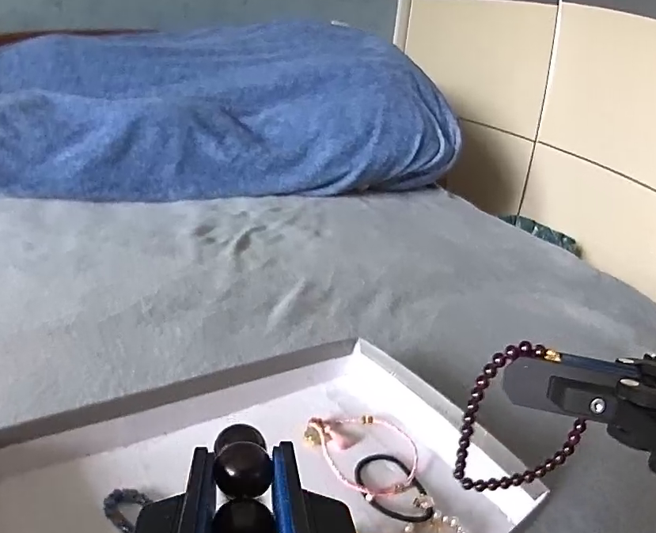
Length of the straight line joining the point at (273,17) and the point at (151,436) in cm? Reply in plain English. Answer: Close to 180.1 cm.
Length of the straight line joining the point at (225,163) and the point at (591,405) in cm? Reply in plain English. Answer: Close to 85.0 cm.
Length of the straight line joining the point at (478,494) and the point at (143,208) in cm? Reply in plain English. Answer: Close to 68.4 cm.
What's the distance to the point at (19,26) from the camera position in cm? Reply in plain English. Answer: Looks like 123.0 cm.
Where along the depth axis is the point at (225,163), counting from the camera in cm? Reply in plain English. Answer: Maybe 91.3 cm.
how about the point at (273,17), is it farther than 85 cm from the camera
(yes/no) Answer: yes
